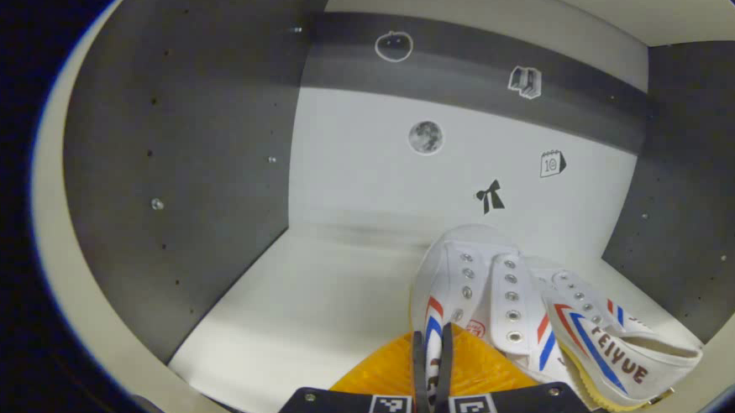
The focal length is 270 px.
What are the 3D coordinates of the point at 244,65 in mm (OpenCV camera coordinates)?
(-114, -131, 184)

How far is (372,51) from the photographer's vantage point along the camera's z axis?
1.010ft

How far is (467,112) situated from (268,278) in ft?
1.104

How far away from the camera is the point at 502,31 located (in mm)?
268

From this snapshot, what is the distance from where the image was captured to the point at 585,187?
0.319 metres

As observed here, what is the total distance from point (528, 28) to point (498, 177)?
27.0 cm

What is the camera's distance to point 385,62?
311 millimetres

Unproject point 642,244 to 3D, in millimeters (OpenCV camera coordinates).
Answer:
(421, 80, 253)

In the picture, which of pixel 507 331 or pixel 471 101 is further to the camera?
pixel 471 101

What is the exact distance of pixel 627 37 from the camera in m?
0.206

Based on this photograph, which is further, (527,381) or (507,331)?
(507,331)

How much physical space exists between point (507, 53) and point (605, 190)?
11.80 inches

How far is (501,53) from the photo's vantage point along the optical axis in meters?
0.281

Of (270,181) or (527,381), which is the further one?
(270,181)

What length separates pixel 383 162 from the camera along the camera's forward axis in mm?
356

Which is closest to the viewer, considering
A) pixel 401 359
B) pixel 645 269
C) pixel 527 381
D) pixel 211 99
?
pixel 527 381

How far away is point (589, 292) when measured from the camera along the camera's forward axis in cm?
16.8

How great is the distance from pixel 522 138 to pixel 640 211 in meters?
0.258

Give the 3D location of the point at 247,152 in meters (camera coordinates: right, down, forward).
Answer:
(-0.121, -0.057, 0.243)

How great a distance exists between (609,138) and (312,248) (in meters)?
0.493

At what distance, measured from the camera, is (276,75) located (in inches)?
9.74

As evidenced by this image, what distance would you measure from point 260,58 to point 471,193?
1.053ft

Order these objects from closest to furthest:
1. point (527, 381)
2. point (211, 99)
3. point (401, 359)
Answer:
point (527, 381) < point (401, 359) < point (211, 99)
